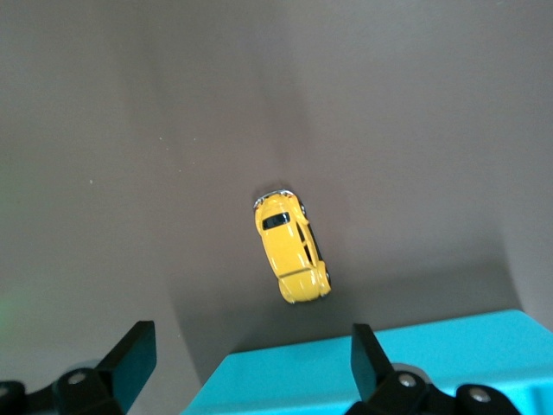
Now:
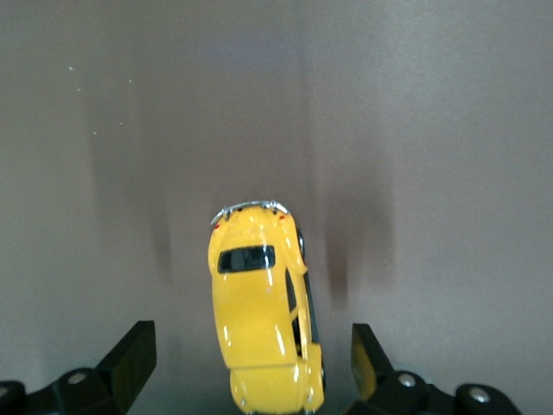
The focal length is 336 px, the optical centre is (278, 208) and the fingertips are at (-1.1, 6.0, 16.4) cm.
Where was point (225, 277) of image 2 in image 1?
[267, 233]
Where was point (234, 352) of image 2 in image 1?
[279, 269]
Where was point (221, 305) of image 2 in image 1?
[268, 247]
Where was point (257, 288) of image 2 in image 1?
[283, 234]
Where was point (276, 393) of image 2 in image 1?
[304, 287]
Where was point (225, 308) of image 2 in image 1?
[270, 248]
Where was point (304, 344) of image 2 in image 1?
[313, 258]
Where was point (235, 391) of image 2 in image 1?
[283, 289]
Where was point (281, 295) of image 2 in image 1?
[296, 235]
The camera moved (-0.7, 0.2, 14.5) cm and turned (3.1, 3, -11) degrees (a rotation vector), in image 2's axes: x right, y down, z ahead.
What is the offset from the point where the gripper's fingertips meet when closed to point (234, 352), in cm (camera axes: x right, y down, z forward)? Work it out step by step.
Match in image 1: (279, 269)
Lens distortion: small
With the camera's turn undone = (279, 269) rotated by (-3.1, -3, 11) degrees = (248, 285)
Disparity in y = 285 - 352 = -67 px
Pixels from centre = 285 - 208 = 77 px
Depth = (focal length * move down - pixels from centre * move ahead) / disparity = (336 * 0.2 - 77 * 14.5) / (-67) = (67.2 - 1116.5) / (-67) = -1049.3 / (-67) = 15.7 cm
Right of the camera = (x - centre x) * depth / focal length = (234 - 278) * 15.7 / 336 = -2.1 cm
Down from the camera = (y - centre y) * depth / focal length = (352 - 208) * 15.7 / 336 = 6.7 cm
From the fingertips = (right, down, depth) - fingertips = (-2.1, 6.7, 15.7) - (-1.1, 6.0, 16.4) = (-1.0, 0.7, -0.7) cm
If I closed now, would that point be between the fingertips? yes
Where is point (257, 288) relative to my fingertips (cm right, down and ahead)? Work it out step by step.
Match in image 1: (283, 234)
Lens distortion: small
With the camera's turn undone = (283, 234) rotated by (-3.1, -3, 11) degrees = (259, 251)
Disparity in y = 251 - 288 = -37 px
Pixels from centre = 251 - 208 = 43 px
Depth = (focal length * move down - pixels from centre * move ahead) / disparity = (336 * 0.2 - 43 * 14.5) / (-37) = (67.2 - 623.5) / (-37) = -556.3 / (-37) = 15.0 cm
Right of the camera = (x - centre x) * depth / focal length = (257 - 278) * 15.0 / 336 = -0.9 cm
Down from the camera = (y - centre y) * depth / focal length = (288 - 208) * 15.0 / 336 = 3.6 cm
From the fingertips = (right, down, depth) - fingertips = (-0.9, 3.6, 15.0) - (-1.1, 6.0, 16.4) = (0.2, -2.4, -1.4) cm
If I closed now, would that point be between the fingertips? no
